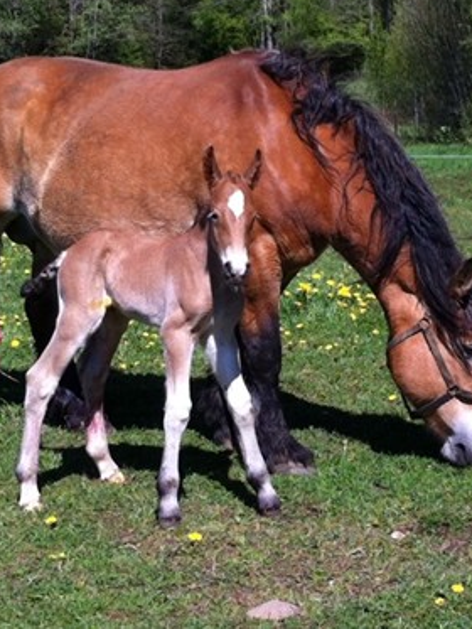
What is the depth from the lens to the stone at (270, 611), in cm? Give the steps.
Edge pixels: (247, 611), (300, 610)
Real size parallel to the image plane ≈ 20.8 cm
Size in pixels = √((300 − 247)² + (611 − 610)²) = 53 px
Focal length ≈ 1200 px
Distance = focal length × real size / size in pixels = 1200 × 20.8 / 53 = 470.9 cm
